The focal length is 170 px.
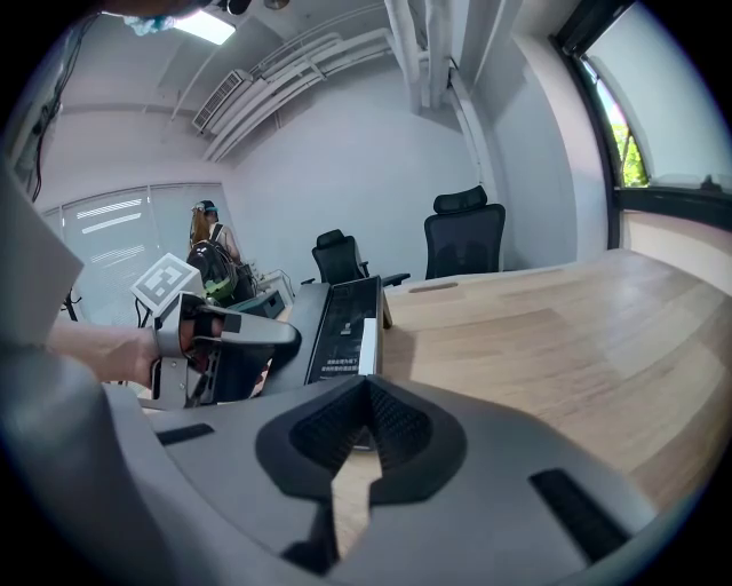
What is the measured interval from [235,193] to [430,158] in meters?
2.656

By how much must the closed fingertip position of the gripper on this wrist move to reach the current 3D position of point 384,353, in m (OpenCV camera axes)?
(0.034, 0.033, 0.123)

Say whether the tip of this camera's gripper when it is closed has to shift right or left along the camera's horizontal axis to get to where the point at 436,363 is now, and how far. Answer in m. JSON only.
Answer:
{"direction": "right", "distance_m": 0.090}

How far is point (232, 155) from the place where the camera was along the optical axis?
1.838 metres

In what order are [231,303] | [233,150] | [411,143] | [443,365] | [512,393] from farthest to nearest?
[233,150], [411,143], [231,303], [443,365], [512,393]

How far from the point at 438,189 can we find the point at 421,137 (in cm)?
53.5

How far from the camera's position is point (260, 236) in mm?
2132

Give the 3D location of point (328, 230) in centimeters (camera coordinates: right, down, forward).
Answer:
(-41.2, -67.9, 186.7)

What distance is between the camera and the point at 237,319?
0.462ft

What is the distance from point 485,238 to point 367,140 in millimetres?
1503

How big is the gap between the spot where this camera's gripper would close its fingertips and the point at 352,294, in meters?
0.120

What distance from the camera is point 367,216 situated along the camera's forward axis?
1.706 meters

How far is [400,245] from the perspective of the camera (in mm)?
1721

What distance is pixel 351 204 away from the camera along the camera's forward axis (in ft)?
5.575

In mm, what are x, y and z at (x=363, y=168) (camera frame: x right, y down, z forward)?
(-22, -1232, 1535)

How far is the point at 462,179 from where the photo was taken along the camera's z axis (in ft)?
4.295

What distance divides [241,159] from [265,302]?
2809 mm

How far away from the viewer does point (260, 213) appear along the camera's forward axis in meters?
2.014

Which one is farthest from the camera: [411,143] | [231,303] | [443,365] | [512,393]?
[411,143]

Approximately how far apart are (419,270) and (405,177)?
3.070 feet

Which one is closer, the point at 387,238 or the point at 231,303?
the point at 231,303

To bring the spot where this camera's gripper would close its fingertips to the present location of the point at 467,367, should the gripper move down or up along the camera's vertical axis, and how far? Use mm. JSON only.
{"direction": "down", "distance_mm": 31}

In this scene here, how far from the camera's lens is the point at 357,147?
4.790 feet

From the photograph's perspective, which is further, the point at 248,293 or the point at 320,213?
the point at 320,213

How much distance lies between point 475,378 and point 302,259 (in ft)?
7.199

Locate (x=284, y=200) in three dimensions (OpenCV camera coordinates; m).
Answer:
(-0.997, -1.107, 1.874)

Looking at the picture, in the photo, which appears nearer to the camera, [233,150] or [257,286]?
[257,286]
